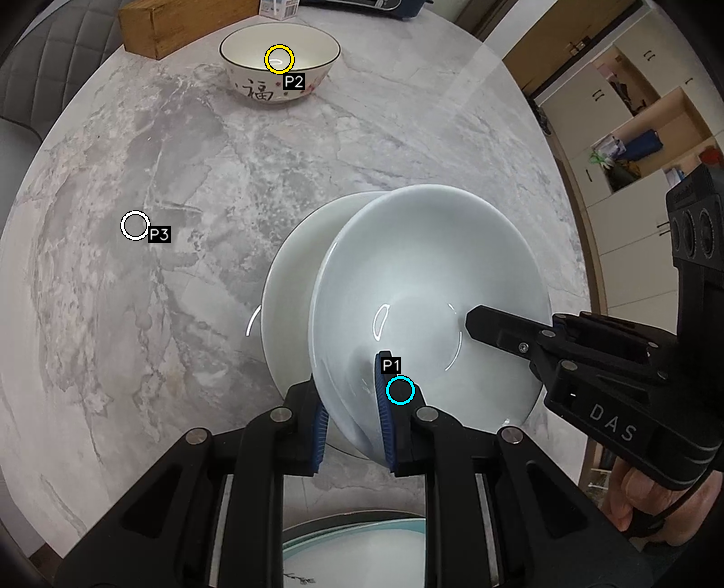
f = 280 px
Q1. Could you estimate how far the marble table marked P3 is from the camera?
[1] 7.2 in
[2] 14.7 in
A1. 1

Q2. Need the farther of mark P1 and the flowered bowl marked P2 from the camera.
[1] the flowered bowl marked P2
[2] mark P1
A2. 1

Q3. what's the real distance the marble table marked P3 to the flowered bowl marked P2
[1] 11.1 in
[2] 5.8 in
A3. 1

